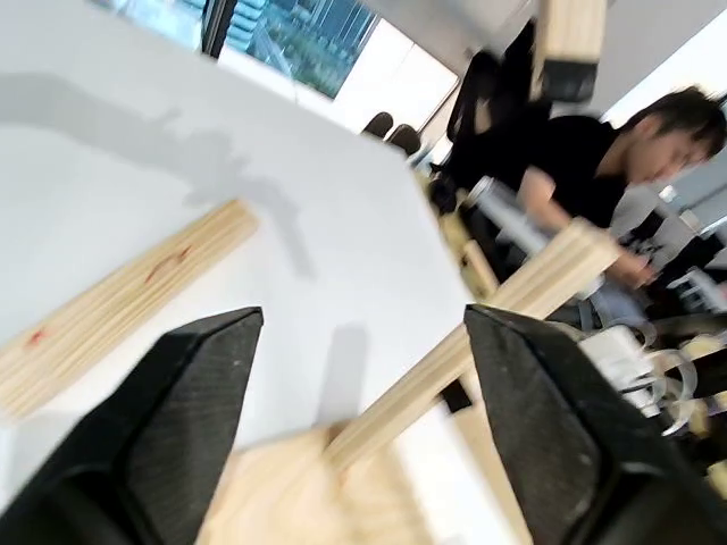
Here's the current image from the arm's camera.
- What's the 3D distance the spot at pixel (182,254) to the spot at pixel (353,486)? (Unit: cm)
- Roughly 22.4 centimeters in a straight line.
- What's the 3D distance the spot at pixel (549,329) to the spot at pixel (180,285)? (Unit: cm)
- Roughly 27.4 centimeters in a straight line.
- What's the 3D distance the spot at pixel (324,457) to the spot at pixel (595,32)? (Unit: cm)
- Roughly 26.5 centimeters in a straight line.
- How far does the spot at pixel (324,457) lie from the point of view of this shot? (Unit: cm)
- Estimated at 23.9 centimeters.
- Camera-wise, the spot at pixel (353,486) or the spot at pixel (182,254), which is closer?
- The spot at pixel (353,486) is nearer.
